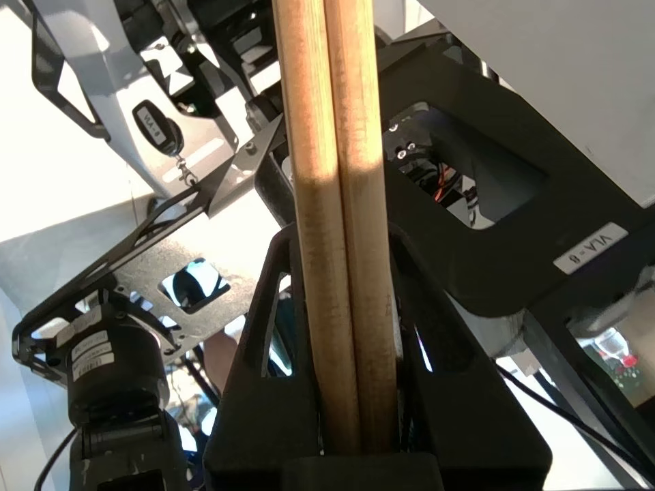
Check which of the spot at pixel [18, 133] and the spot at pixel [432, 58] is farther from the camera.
The spot at pixel [18, 133].

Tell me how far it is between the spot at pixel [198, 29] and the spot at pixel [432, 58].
About 14.7 inches.

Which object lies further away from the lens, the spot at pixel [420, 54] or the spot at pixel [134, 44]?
The spot at pixel [134, 44].

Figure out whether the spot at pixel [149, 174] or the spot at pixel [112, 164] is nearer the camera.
The spot at pixel [149, 174].

